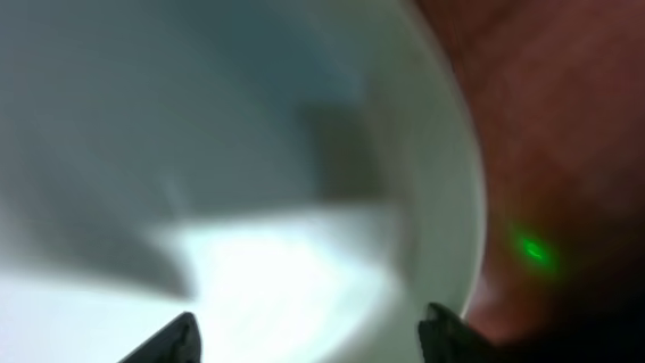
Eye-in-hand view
The off-center distance of the white plate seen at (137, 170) from the gripper centerline is 37 millimetres to the left.
To bring the jaws onto the white plate vertically in the wrist view, the gripper should travel 43 millimetres up.
The forward offset of the white plate from the gripper's fingertips along the tool axis is 7 millimetres.
